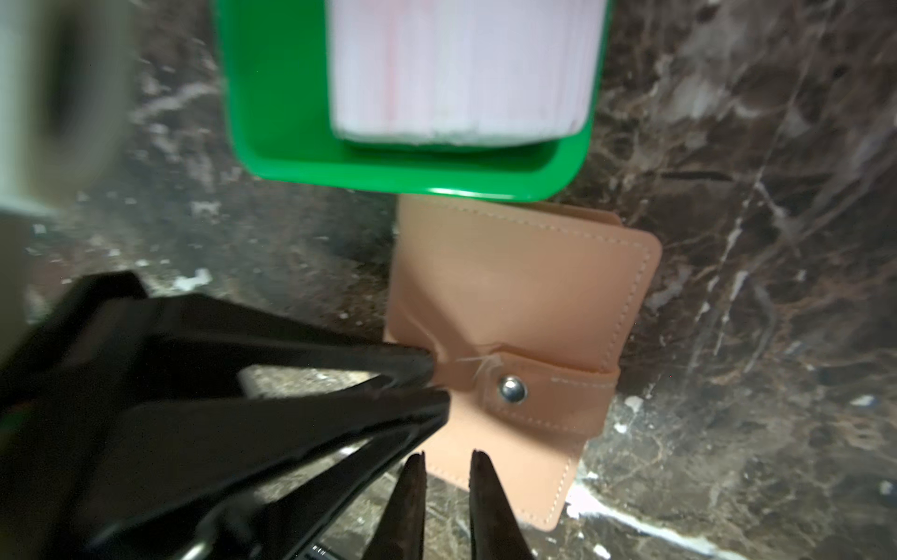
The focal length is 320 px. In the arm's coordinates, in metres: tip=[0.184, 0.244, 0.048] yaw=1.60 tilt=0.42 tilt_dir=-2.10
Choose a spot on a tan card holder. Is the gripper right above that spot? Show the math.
Tan card holder: pixel (518, 286)
Going straight down, the gripper lands at: (480, 395)
Offset right in the image ≈ 0.015 m
Offset up in the image ≈ 0.049 m
Image right, in the arm's axes = (cos(yaw), sin(yaw)) = (cos(1.60), sin(1.60)) = (-0.029, 1.000)
Image up, in the arm's axes = (-sin(yaw), cos(yaw)) = (-1.000, -0.029)
Move = offset right × image right + offset up × image up = 0.015 × (-0.029, 1.000) + 0.049 × (-1.000, -0.029) = (-0.049, 0.014) m
New position = tip + move = (0.184, 0.244) + (-0.049, 0.014) = (0.135, 0.258) m
Length of the move = √((-0.049)² + 0.014²) = 0.051 m
Lined up (within 0.02 m)? 0.051 ≥ 0.02, so no
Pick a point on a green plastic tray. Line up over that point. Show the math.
Green plastic tray: pixel (272, 33)
Going straight down, the gripper lands at: (480, 395)
Offset right in the image ≈ -0.052 m
Offset up in the image ≈ 0.114 m
Image right, in the arm's axes = (cos(yaw), sin(yaw)) = (cos(1.60), sin(1.60)) = (-0.029, 1.000)
Image up, in the arm's axes = (-sin(yaw), cos(yaw)) = (-1.000, -0.029)
Move = offset right × image right + offset up × image up = -0.052 × (-0.029, 1.000) + 0.114 × (-1.000, -0.029) = (-0.112, -0.055) m
New position = tip + move = (0.184, 0.244) + (-0.112, -0.055) = (0.072, 0.189) m
Length of the move = √((-0.112)² + (-0.055)²) = 0.125 m
Lined up before the move (within 0.02 m)? 0.125 ≥ 0.02, so no
